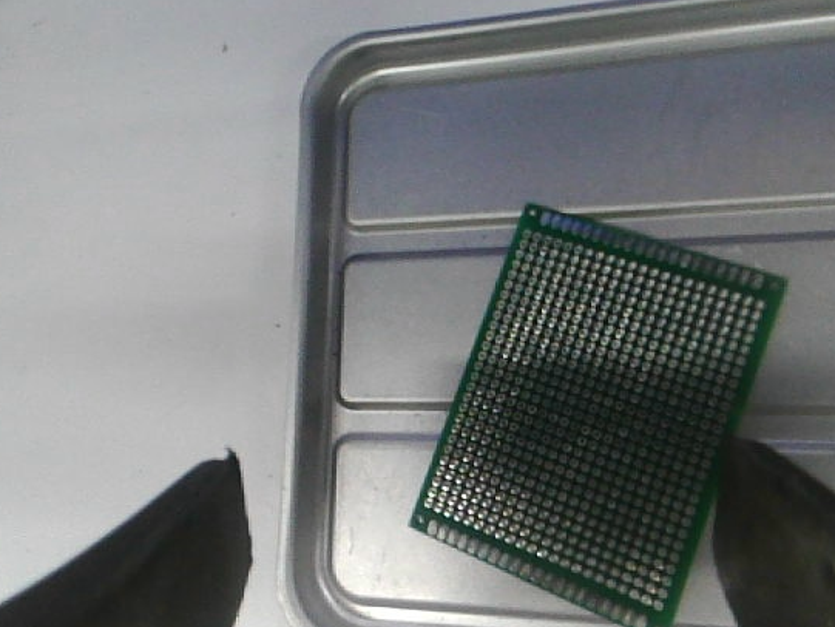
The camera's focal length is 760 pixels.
remaining fingertip advance to the tray at x=770, y=127: 8 centimetres
the tray at x=770, y=127 L/R of the gripper: right
